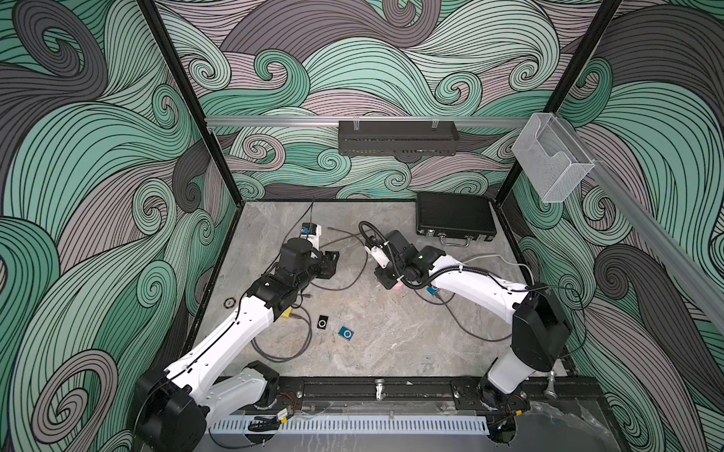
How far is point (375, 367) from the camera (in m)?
0.798
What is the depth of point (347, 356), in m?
0.819
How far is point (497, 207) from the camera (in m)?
1.270
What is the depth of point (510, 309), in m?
0.461
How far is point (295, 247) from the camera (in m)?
0.586
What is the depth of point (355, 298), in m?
0.944
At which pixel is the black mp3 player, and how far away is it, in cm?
(323, 319), 87.7 cm
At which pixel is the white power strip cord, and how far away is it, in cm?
(514, 264), 102.6 cm
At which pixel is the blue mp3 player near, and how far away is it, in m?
(347, 334), 0.849 m
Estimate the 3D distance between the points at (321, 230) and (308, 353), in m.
0.390
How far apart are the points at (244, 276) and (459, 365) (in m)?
0.767
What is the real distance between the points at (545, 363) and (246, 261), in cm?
93.9
